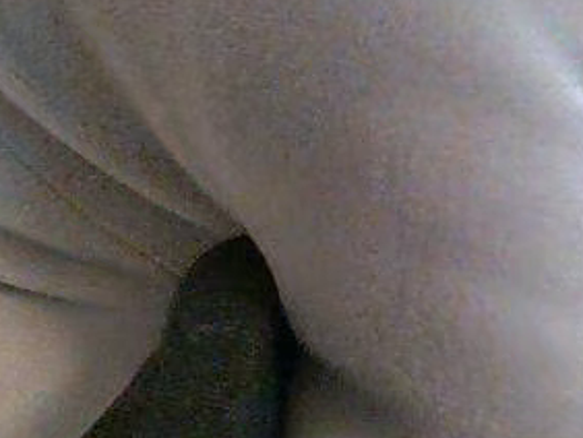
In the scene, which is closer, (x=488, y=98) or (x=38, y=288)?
(x=488, y=98)

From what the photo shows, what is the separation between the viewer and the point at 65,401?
105 mm

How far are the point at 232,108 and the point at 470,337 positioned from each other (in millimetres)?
29

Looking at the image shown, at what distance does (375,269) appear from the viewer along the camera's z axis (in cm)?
7.1

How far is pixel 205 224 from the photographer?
3.62 inches

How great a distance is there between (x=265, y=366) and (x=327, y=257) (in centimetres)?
1.1

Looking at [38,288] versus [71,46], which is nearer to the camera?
[71,46]

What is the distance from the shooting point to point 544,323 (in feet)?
0.223

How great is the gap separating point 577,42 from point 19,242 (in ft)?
0.223

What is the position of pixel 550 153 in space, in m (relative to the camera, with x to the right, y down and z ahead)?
(0.021, -0.005, 0.068)

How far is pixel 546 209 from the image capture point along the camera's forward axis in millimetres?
68

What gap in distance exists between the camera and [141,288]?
4.04 inches

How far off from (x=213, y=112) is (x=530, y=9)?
0.029m

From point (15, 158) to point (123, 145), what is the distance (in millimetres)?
18

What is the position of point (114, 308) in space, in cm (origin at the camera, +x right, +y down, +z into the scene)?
(-2.1, 1.1, 10.4)

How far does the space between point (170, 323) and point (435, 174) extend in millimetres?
28

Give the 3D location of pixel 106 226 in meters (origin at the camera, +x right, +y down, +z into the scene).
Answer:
(-0.021, 0.001, 0.101)

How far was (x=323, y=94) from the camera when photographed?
7.0 centimetres

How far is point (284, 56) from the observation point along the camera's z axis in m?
0.071

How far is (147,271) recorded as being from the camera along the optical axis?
4.00 inches
